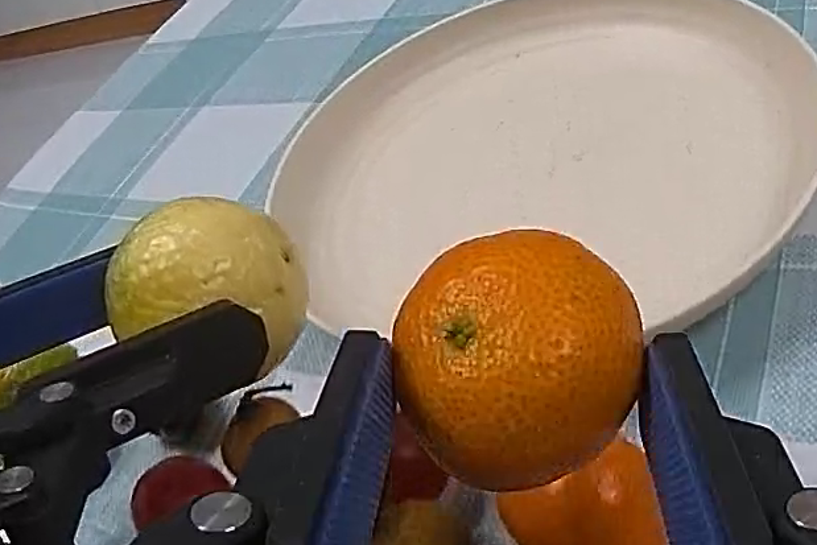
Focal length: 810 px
**Question:** Does the large orange near 516,342 stretch wider than 0.79 inches? Yes or no?
**Answer:** yes

**Question:** i need the depth for the cream plate near 656,122
**Answer:** 11 inches

